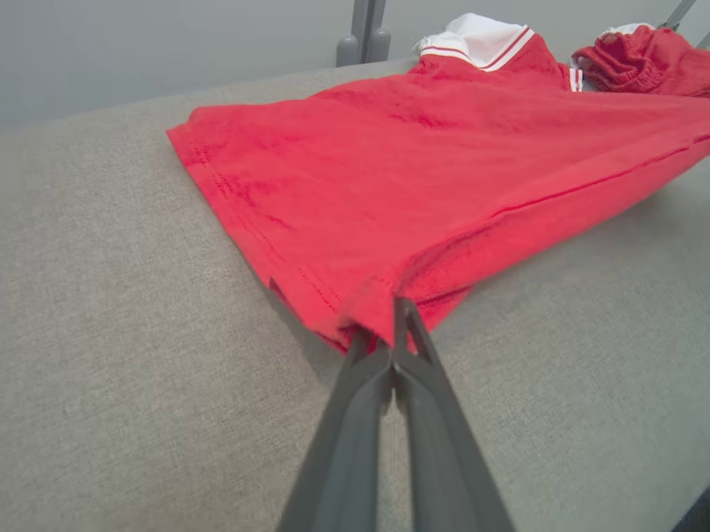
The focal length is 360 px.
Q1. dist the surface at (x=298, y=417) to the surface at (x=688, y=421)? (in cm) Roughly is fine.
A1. 28 cm

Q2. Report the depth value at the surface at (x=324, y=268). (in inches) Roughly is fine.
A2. 9 in

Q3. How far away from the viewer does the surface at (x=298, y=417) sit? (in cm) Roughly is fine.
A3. 21 cm

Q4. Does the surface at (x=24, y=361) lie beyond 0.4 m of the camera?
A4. no

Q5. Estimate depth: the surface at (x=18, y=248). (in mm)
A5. 250 mm

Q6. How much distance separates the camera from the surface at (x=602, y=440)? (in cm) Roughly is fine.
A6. 22 cm

